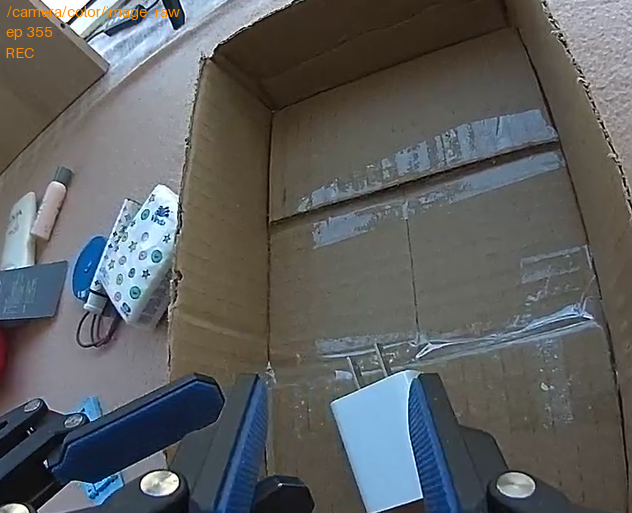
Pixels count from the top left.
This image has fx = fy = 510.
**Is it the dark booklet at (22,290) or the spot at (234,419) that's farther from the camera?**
The dark booklet at (22,290).

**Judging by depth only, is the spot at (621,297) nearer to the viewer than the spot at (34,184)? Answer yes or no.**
Yes.

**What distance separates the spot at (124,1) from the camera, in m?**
0.550 m.

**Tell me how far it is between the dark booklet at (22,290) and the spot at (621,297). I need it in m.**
0.438 m.

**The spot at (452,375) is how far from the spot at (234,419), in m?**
0.118 m.

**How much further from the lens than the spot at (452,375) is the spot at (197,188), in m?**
0.044 m.

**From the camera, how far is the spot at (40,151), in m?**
0.530 m.

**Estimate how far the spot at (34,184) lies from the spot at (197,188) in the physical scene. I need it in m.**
0.375 m.

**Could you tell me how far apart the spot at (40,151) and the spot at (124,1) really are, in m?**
0.216 m.

